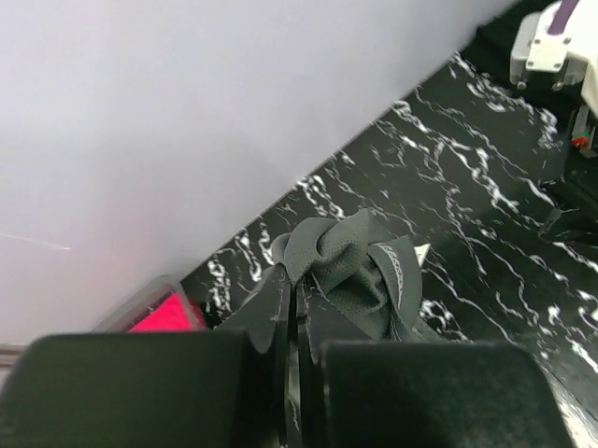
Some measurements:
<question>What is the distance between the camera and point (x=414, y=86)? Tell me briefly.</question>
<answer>Point (x=414, y=86) lies at roughly 65.9 cm from the camera.</answer>
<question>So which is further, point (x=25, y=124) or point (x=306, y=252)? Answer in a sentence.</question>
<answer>Of point (x=25, y=124) and point (x=306, y=252), the one sitting further away is point (x=25, y=124).</answer>
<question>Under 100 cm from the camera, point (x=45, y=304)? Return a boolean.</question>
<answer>True</answer>
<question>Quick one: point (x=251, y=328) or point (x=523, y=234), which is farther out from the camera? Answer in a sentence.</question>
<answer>In this photo, of point (x=523, y=234) and point (x=251, y=328), the more distant one is point (x=523, y=234).</answer>
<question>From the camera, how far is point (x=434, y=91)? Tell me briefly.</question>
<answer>The camera is separated from point (x=434, y=91) by 64.2 cm.</answer>
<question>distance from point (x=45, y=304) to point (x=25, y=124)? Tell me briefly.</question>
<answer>Going straight from point (x=45, y=304) to point (x=25, y=124) covers 31.6 cm.</answer>
